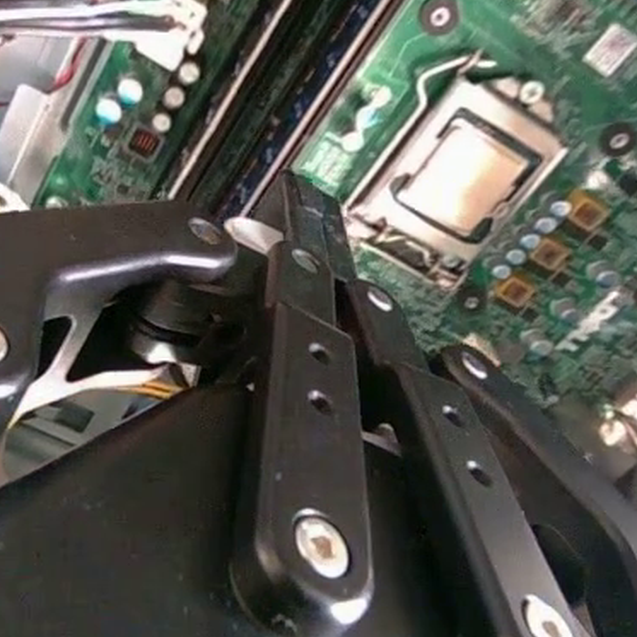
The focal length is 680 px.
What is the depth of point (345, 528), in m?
0.069
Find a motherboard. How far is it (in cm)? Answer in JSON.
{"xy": [537, 86], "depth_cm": 20.9}
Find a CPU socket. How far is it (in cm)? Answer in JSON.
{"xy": [473, 154], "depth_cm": 21.8}
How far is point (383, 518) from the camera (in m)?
0.081
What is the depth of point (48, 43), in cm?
22.1
